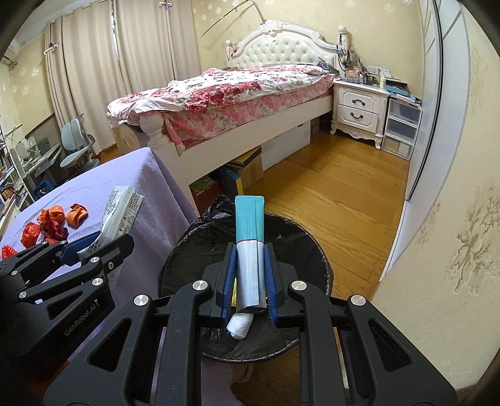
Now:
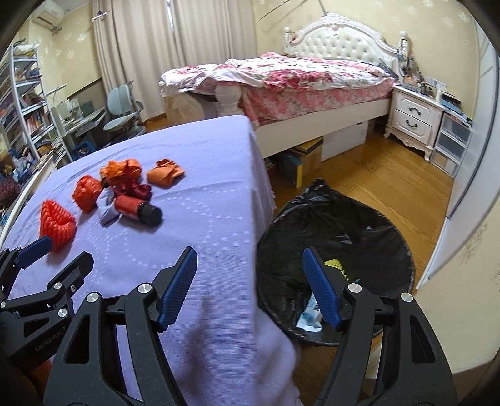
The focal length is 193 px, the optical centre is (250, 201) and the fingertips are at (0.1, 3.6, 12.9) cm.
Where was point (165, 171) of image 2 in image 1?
[73, 215]
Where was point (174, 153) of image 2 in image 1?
[88, 195]
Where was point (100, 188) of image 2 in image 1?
[38, 232]
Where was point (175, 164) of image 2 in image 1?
[81, 207]
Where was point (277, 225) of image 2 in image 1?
[181, 247]
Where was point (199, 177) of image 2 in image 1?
[95, 216]
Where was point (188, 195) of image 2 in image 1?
[85, 234]
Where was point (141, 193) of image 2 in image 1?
[59, 235]
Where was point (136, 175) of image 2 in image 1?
[60, 219]
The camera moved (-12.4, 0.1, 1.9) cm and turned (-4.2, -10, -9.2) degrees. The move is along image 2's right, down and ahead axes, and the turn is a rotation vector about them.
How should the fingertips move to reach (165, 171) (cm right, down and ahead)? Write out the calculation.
Match in image 1: (73, 215)
Lens distortion: too large to triangulate
Depth by eye ~ 22.5 cm
Right of the camera ~ -10.9 cm
Down from the camera ~ -3.8 cm
From the fingertips = (right, down, depth) - fingertips = (-10.9, -3.8, 22.5) - (0.1, 3.6, 12.9) = (-11.0, -7.4, 9.6) cm
Between the fingers? no
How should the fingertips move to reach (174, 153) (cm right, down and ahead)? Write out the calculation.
Match in image 1: (88, 195)
Lens distortion: too large to triangulate
Depth by eye ~ 29.6 cm
Right of the camera ~ -12.7 cm
Down from the camera ~ -8.1 cm
From the fingertips = (right, down, depth) - fingertips = (-12.7, -8.1, 29.6) - (0.1, 3.6, 12.9) = (-12.8, -11.7, 16.7) cm
Between the fingers? no
